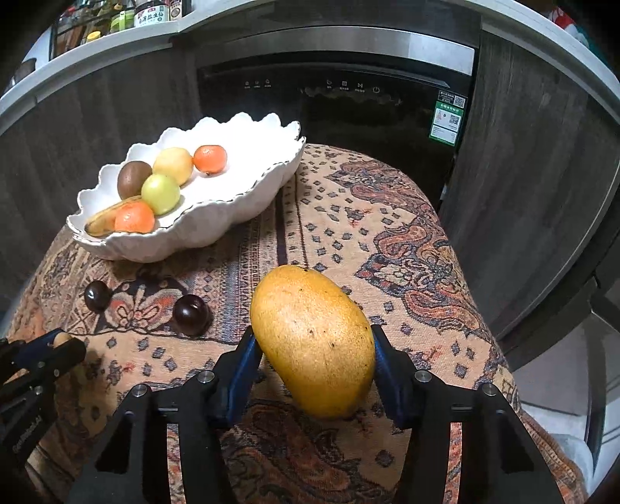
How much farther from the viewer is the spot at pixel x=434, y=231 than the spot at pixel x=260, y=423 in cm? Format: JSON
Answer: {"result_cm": 10.7}
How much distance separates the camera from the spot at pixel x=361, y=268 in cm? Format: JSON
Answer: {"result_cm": 18.7}
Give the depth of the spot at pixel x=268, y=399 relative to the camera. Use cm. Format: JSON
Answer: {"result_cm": 12.1}
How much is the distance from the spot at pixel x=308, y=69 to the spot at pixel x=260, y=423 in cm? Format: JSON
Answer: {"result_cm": 48.1}
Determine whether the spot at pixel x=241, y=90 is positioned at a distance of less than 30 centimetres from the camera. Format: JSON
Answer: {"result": false}
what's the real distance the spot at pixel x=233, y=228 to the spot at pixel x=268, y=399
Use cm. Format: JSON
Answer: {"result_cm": 16.2}
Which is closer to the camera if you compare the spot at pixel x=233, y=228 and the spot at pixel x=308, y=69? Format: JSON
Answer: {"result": "spot at pixel x=233, y=228"}
